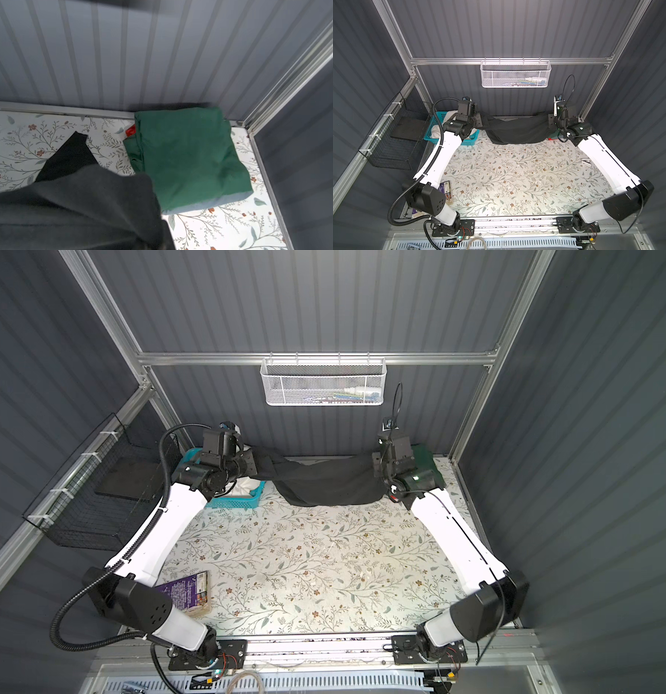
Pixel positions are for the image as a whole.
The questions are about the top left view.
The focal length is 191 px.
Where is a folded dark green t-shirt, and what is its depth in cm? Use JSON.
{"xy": [187, 156], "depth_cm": 40.9}
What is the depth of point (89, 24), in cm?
37.8
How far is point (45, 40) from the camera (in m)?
0.40
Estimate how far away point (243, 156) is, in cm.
54.1
